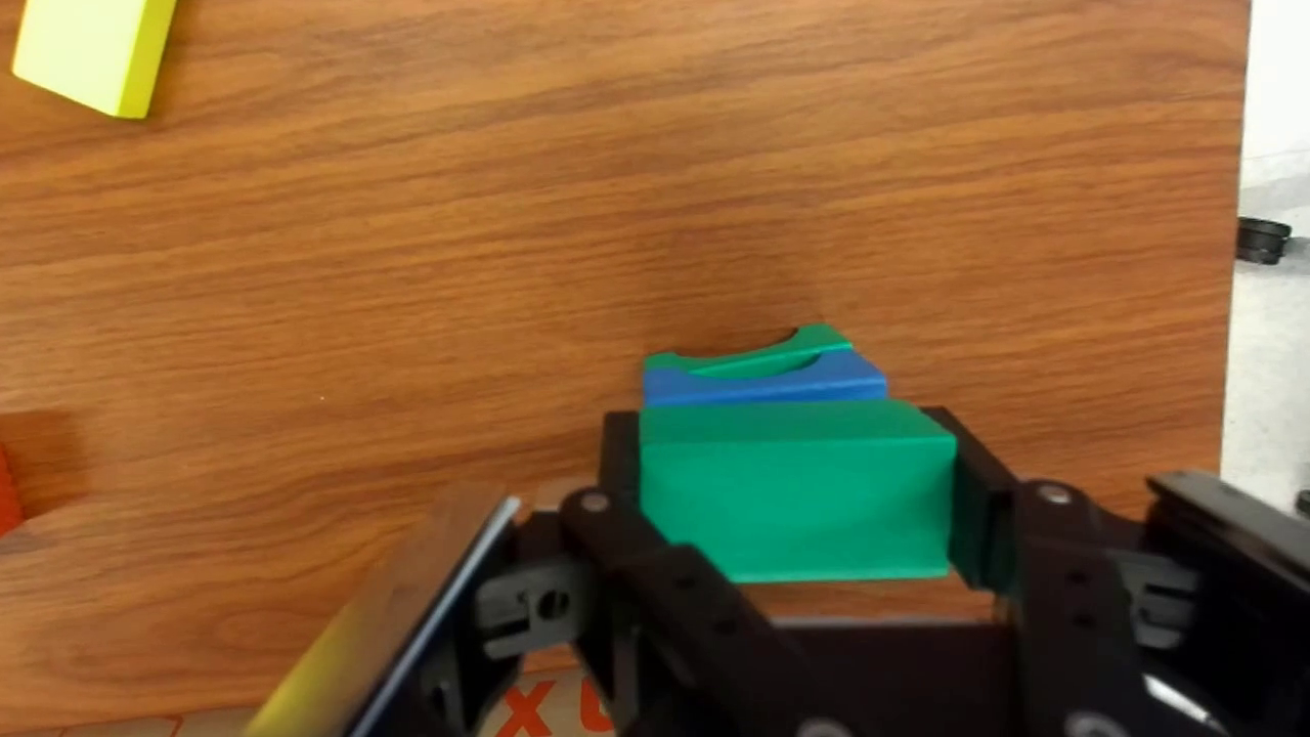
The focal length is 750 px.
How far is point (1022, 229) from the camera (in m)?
0.231
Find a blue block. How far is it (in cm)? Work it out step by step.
Position in the image: (788, 387)
Edge pixels: (644, 381), (881, 373)
Apparent span = sqrt((881 - 644)^2 + (381 - 373)^2) = 237 px
Real span: about 6.2 cm
Depth = focal length * real span / apparent span = 750 * 6.2 / 237 = 19.6 cm
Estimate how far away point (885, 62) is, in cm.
21.8
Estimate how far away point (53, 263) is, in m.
0.231
